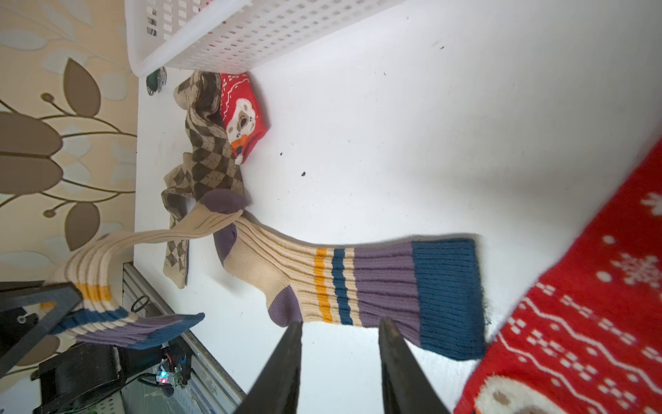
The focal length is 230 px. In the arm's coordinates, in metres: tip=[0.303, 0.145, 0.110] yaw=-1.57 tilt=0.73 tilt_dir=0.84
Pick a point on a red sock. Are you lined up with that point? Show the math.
Red sock: at (590, 304)
Where the gripper would land, going straight down: (404, 277)
Offset right in the picture ≈ 0.097 m
Offset up in the picture ≈ 0.003 m
Picture right, in the arm's axes = (cos(yaw), sin(yaw)) = (cos(-1.57), sin(-1.57)) = (0.001, -1.000)
Picture up, in the arm's axes = (-sin(yaw), cos(yaw)) = (1.000, 0.001)
Move = offset right * picture right + offset up * picture up = 0.097 * (0.001, -1.000) + 0.003 * (1.000, 0.001) = (0.003, -0.097) m
Target = tip + move = (0.303, 0.145) + (0.003, -0.097) = (0.306, 0.048) m
Length of the move = sqrt(0.003^2 + (-0.097)^2) = 0.097 m
Lined up (within 0.02 m)? 0.097 >= 0.02, so no
